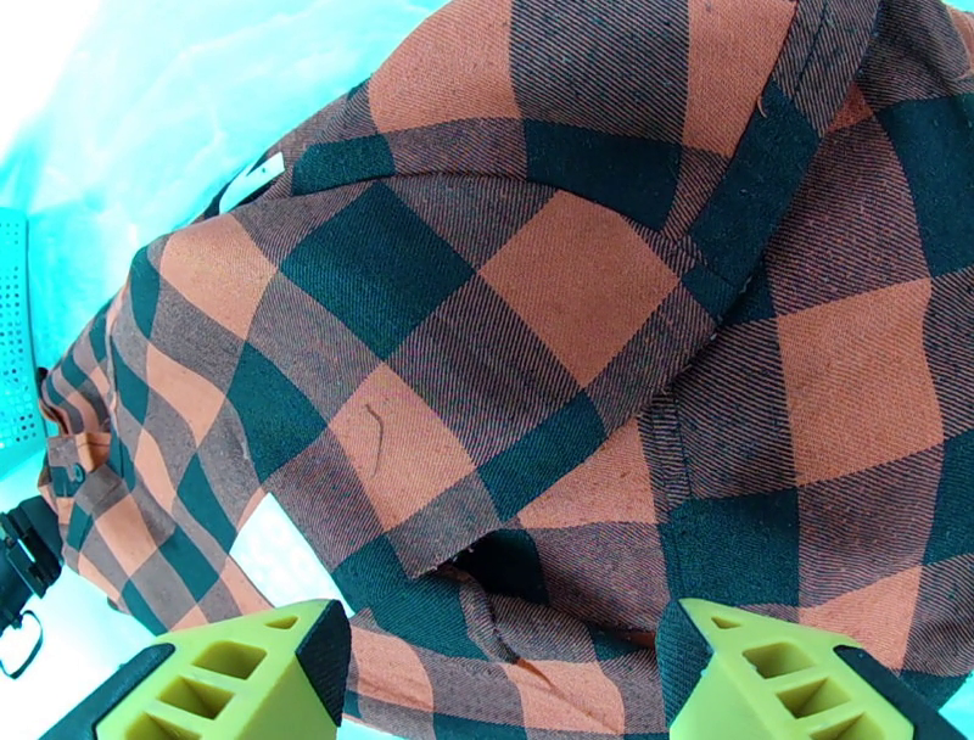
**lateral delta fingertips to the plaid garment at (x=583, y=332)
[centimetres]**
Right: 1.6 centimetres.

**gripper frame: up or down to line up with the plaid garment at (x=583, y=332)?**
Up.

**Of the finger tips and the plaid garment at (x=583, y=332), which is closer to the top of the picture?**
The plaid garment at (x=583, y=332).

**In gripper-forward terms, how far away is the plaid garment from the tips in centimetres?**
4.7 centimetres.

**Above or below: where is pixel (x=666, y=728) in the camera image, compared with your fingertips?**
Below.

